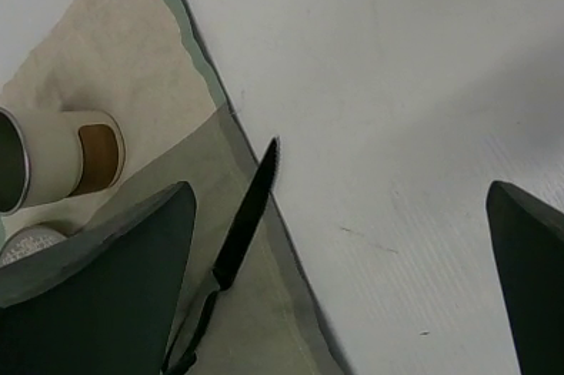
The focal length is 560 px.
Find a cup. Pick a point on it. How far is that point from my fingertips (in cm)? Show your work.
Where the fingertips would meet: pixel (338, 197), depth: about 14.9 cm
Cup: pixel (33, 156), depth: about 37.3 cm
Ahead = object depth - fingertip depth = 37.3 - 14.9 = 22.4 cm
Right of the fingertips: about -20.8 cm
Down from the fingertips: about -0.1 cm
Total distance = sqrt(ahead^2 + right^2 + down^2) = sqrt(22.4^2 + (-20.8)^2 + (-0.1)^2) = 30.6 cm
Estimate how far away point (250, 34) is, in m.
0.371
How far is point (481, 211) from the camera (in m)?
0.297
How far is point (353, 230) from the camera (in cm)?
34.0
